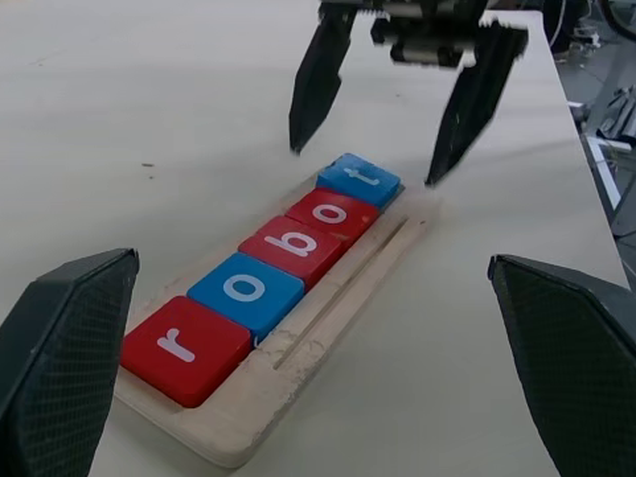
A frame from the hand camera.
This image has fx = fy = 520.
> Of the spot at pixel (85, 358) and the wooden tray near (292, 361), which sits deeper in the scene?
The wooden tray near (292, 361).
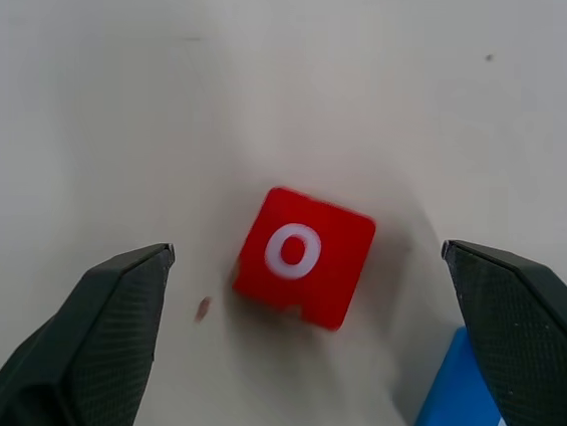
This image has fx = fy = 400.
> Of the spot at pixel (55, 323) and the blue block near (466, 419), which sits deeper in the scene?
The blue block near (466, 419).
